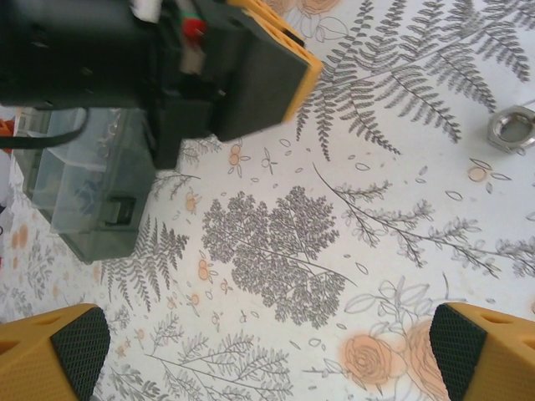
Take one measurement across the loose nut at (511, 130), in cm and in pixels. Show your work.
True size ≈ 2.2 cm
Edge pixels: (511, 106), (511, 153)
Size in pixels = 153 - 106 = 47 px
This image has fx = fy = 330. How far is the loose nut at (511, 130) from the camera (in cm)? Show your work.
Depth = focal length × true size / size in pixels = 330 × 2.2 / 47 = 15.4 cm
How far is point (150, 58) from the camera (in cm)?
13.0
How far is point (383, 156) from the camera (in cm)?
18.8
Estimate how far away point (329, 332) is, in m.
0.20
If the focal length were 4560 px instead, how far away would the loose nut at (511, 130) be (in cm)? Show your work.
Depth = focal length × true size / size in pixels = 4560 × 2.2 / 47 = 213.4 cm
